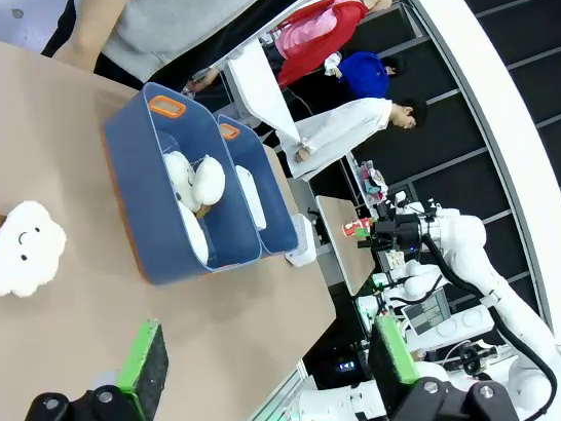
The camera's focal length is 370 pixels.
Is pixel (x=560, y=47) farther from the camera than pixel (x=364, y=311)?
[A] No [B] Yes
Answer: [B] Yes
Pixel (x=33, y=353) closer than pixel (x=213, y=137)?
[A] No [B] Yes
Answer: [B] Yes
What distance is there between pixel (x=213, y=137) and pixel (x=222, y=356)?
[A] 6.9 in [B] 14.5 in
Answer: [B] 14.5 in
